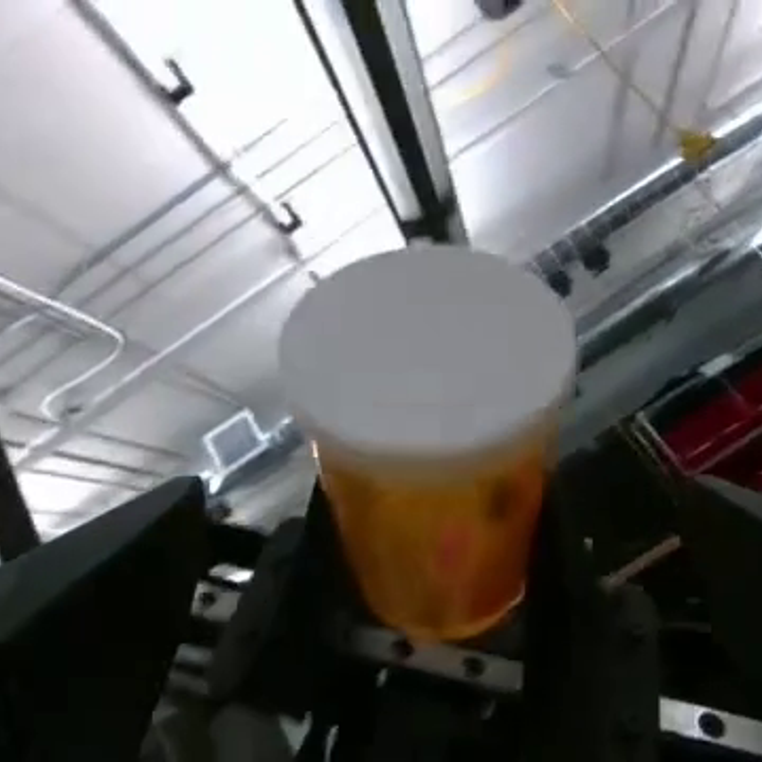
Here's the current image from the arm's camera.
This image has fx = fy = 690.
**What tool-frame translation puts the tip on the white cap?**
About 0.003 m left, 0.024 m up and 0.004 m forward.

